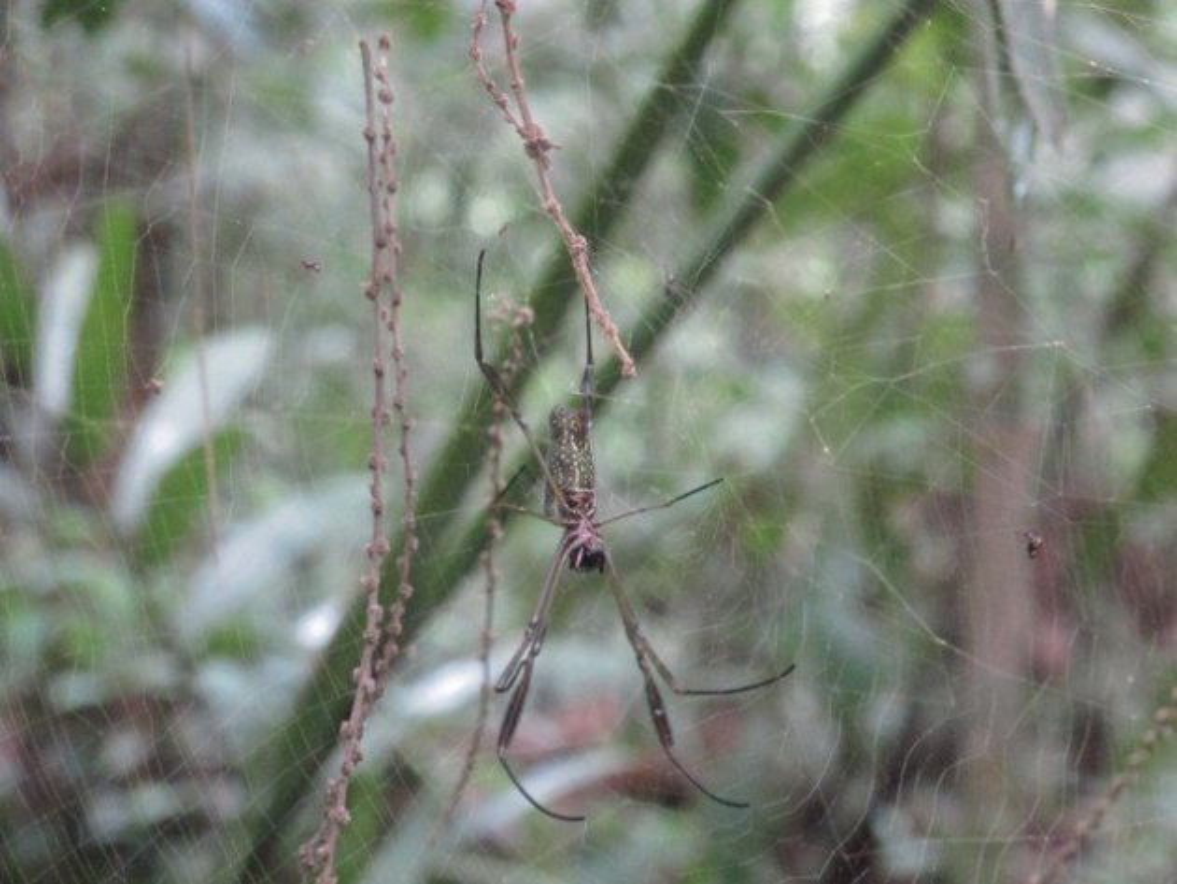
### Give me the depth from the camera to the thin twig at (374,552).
16.0 in

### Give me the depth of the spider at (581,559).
18.3 in

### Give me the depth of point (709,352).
19.5 in

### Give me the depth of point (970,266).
19.4 in

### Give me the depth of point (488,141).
18.4 in

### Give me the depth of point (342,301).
19.5 in

